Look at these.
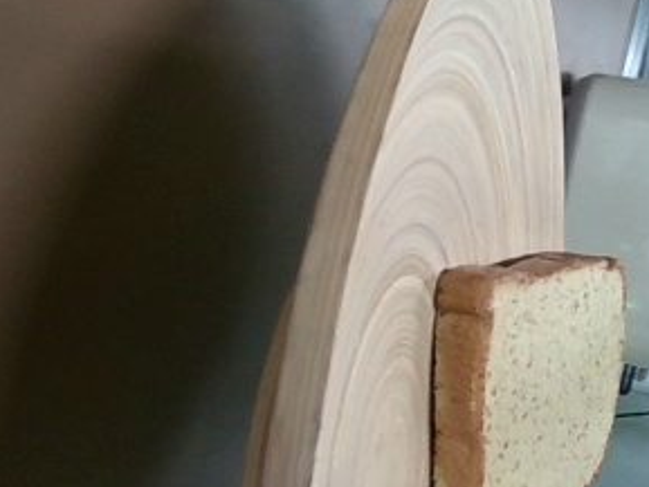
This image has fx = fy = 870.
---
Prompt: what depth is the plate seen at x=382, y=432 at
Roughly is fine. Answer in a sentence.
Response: The distance from the camera to the plate seen at x=382, y=432 is 20 centimeters.

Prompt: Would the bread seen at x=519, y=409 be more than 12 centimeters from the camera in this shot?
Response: yep

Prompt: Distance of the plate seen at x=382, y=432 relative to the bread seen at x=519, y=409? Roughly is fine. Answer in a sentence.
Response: A string stretched from the bread seen at x=519, y=409 to the plate seen at x=382, y=432 would measure 6 centimeters.

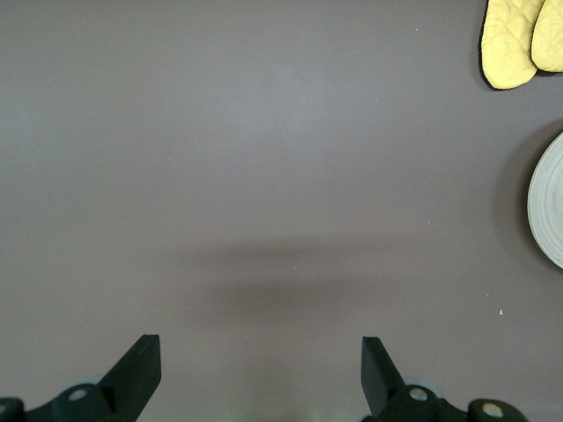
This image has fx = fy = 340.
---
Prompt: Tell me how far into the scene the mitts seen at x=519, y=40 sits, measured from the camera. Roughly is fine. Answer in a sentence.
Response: The distance from the camera to the mitts seen at x=519, y=40 comes out to 54 centimeters.

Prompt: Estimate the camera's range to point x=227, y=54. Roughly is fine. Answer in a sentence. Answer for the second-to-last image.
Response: The estimated depth of point x=227, y=54 from the camera is 22 centimeters.

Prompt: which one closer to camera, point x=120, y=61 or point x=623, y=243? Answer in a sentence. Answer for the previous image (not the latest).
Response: In the depth comparison of point x=120, y=61 and point x=623, y=243, the closer one is point x=120, y=61.

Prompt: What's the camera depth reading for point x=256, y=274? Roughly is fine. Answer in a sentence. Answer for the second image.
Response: Point x=256, y=274 sits 63 centimeters from the camera.

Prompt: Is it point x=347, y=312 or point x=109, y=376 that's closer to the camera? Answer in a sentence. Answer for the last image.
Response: Comparing point x=347, y=312 and point x=109, y=376, the smaller distance from the camera belongs to point x=109, y=376.

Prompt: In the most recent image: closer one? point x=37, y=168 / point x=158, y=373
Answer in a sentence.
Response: Comparing point x=37, y=168 and point x=158, y=373, the smaller distance from the camera belongs to point x=158, y=373.

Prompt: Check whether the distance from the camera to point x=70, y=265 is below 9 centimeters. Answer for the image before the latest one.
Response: nope

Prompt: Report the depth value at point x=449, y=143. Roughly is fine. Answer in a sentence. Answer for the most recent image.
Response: From the lens, point x=449, y=143 is about 59 centimeters away.

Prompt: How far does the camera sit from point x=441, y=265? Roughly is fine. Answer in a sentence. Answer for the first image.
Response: Point x=441, y=265 sits 22 centimeters from the camera.

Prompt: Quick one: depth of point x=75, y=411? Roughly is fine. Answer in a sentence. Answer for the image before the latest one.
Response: The depth at point x=75, y=411 is 18 centimeters.

